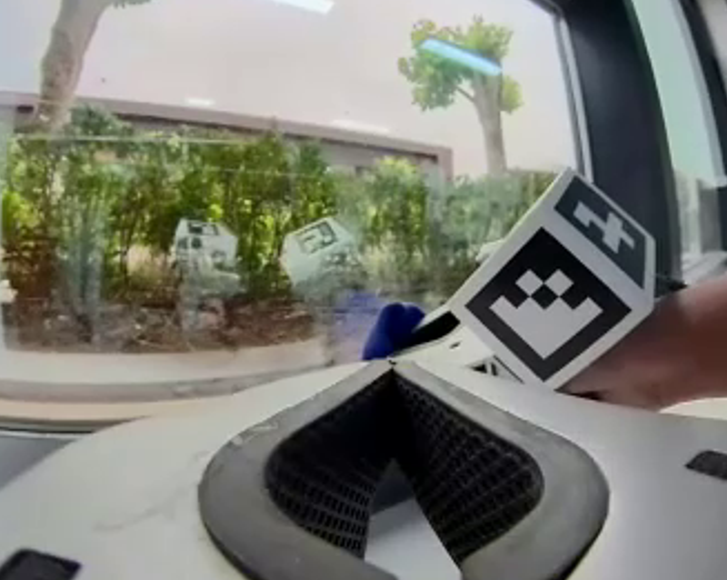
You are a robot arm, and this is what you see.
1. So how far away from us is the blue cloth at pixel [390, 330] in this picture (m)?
0.253 m
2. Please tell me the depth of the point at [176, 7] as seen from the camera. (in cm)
21.7 cm
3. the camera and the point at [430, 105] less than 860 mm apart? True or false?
true
